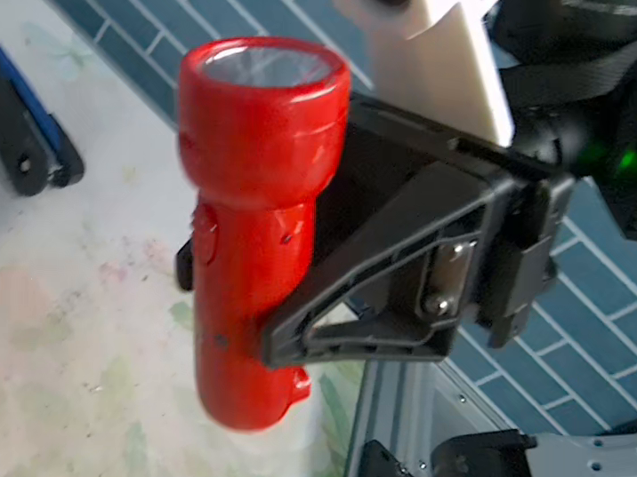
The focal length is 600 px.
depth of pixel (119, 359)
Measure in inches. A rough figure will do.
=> Estimated at 17 inches.
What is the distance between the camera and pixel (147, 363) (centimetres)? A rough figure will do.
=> I'd estimate 45 centimetres.
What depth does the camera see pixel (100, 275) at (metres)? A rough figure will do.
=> Approximately 0.46 metres.
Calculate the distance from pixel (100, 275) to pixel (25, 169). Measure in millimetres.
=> It's about 102 millimetres.
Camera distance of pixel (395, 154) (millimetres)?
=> Estimated at 216 millimetres.
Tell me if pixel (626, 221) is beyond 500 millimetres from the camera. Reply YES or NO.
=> NO
